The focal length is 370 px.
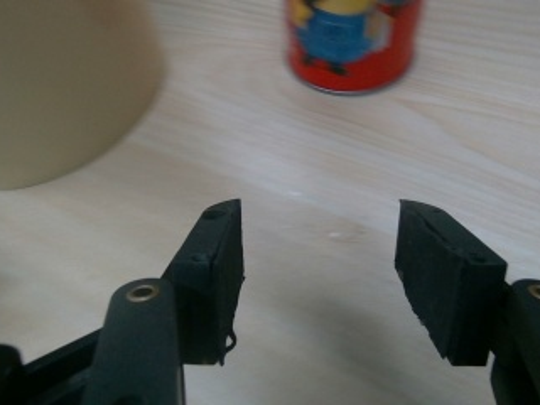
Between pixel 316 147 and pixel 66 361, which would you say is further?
pixel 316 147

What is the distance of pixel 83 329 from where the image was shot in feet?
0.44

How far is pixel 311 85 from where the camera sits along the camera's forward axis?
0.592 ft

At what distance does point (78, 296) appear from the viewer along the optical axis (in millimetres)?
143

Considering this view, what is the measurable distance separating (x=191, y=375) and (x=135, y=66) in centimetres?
13.8

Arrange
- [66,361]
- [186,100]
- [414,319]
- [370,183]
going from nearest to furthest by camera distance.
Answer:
[66,361], [414,319], [370,183], [186,100]

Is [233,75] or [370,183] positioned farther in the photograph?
[233,75]

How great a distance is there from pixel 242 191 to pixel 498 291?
0.356 ft

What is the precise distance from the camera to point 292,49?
176 millimetres

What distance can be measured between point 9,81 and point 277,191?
0.11 meters

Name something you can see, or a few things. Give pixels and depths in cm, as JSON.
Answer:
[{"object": "perforated insert", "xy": [32, 85], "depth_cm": 14.1}]

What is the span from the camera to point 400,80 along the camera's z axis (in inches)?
6.97

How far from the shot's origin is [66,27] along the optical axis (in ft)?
0.46

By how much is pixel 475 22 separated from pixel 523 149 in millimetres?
86

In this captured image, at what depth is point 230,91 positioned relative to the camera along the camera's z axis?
0.19 meters

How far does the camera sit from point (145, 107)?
18.7 cm

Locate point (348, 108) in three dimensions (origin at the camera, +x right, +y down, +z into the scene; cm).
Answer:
(3.7, -4.4, 17.2)

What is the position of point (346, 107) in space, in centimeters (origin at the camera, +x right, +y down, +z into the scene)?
(3.7, -4.5, 17.3)
